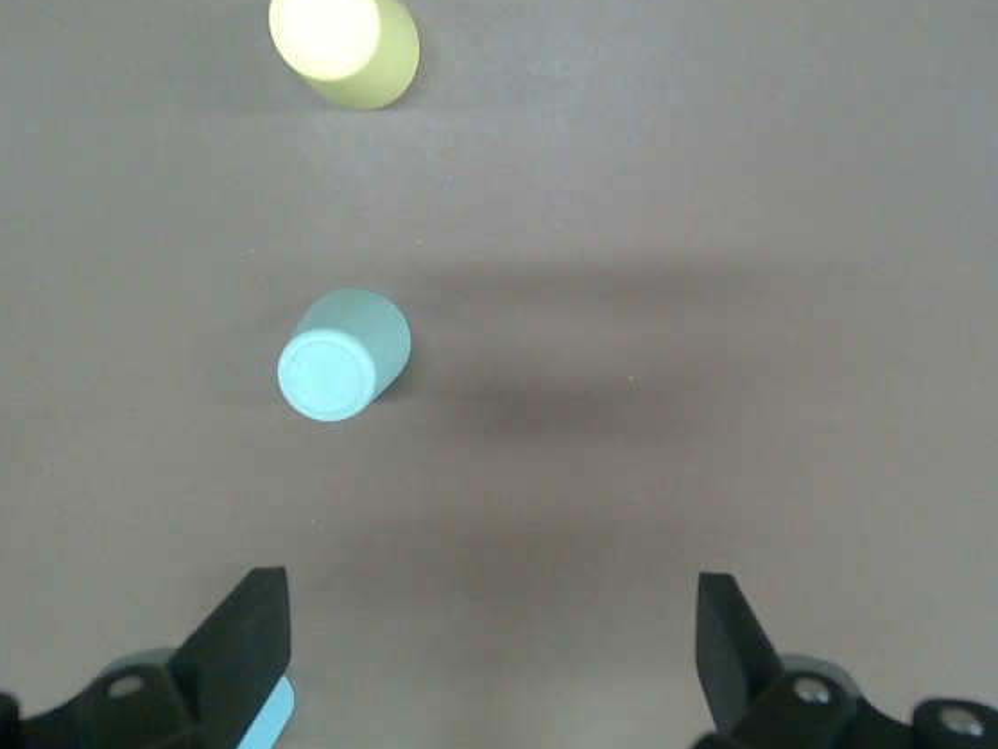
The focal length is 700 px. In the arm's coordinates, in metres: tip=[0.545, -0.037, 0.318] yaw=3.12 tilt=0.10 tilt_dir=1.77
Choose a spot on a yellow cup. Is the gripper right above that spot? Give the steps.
Yellow cup: at (344, 33)
Spot straight below the gripper: (514, 321)
Error right in the picture ≈ -0.084 m
Error up in the picture ≈ 0.170 m
Picture right, in the arm's axes = (cos(yaw), sin(yaw)) = (cos(3.12), sin(3.12)) = (-1.000, 0.022)
Picture up, in the arm's axes = (-sin(yaw), cos(yaw)) = (-0.022, -1.000)
Move = error right * picture right + error up * picture up = -0.084 * (-1.000, 0.022) + 0.170 * (-0.022, -1.000) = (0.080, -0.172) m
New position = tip + move = (0.545, -0.037) + (0.080, -0.172) = (0.625, -0.209) m
Distance to move = sqrt(0.080^2 + (-0.172)^2) = 0.190 m
Lined up (within 0.02 m)? 0.190 >= 0.02, so no
